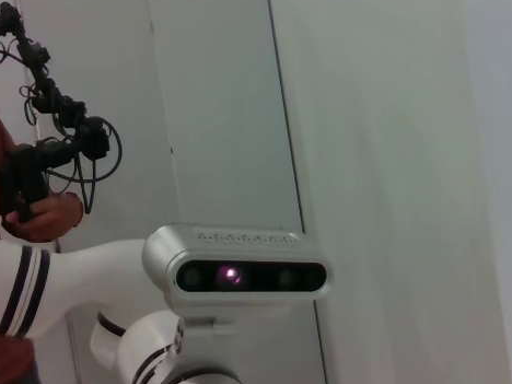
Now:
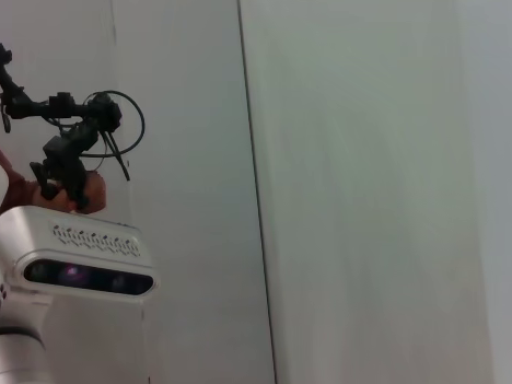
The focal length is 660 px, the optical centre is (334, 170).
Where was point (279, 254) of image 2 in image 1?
[316, 232]
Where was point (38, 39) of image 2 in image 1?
[82, 40]
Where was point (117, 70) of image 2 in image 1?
[156, 65]
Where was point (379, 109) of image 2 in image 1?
[401, 97]
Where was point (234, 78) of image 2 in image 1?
[266, 65]
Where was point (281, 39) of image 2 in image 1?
[308, 28]
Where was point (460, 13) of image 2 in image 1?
[465, 17]
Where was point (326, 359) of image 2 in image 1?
[364, 329]
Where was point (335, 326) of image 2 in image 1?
[370, 299]
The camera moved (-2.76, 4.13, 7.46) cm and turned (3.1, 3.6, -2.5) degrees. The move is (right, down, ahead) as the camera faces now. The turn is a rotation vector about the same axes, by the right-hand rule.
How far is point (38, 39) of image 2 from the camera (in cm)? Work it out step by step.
In image 1: (82, 40)
Lens distortion: small
Without the rotation = (82, 40) rotated by (-3.1, -3.6, 2.5) degrees = (41, 62)
Disparity in y = 62 - 39 = 23 px
Pixels from centre = 62 - 170 = -108 px
Depth = (focal length × move down - pixels from centre × move ahead) / disparity = (660 × 4.13 - (-108) × 7.46) / 23 = (2725.8 - (-805.68)) / 23 = 3531.48 / 23 = 153.5 cm
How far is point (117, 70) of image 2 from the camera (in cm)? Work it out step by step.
In image 1: (156, 65)
Lens distortion: small
Without the rotation = (156, 65) rotated by (-3.1, -3.6, 2.5) degrees = (116, 91)
Disparity in y = 91 - 70 = 21 px
Pixels from centre = 91 - 170 = -79 px
Depth = (focal length × move down - pixels from centre × move ahead) / disparity = (660 × 4.13 - (-79) × 7.46) / 21 = (2725.8 - (-589.34)) / 21 = 3315.14 / 21 = 157.9 cm
